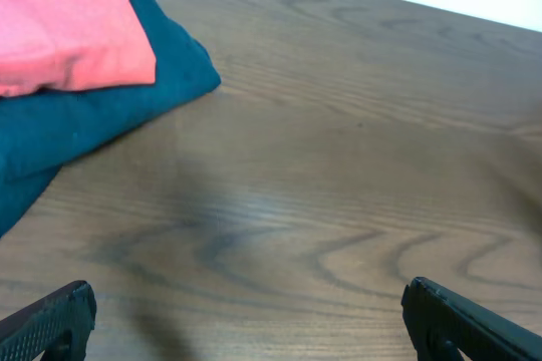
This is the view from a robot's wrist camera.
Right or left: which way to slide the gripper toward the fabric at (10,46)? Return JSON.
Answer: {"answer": "left"}
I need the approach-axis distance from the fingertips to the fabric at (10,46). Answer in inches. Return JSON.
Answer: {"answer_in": 7.7}
